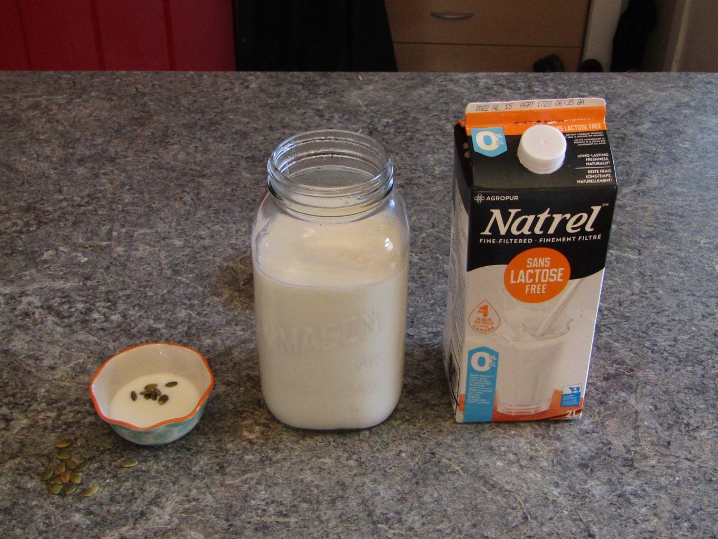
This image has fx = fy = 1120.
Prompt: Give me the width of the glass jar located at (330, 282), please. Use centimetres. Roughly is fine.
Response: about 10 cm

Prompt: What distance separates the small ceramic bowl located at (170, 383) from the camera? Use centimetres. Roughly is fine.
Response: about 83 cm

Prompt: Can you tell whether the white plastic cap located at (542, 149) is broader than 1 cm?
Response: yes

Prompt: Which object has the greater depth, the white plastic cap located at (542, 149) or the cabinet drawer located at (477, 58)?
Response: the cabinet drawer

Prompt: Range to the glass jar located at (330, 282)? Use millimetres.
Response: about 746 mm

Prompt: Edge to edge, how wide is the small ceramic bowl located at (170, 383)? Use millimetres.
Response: about 90 mm

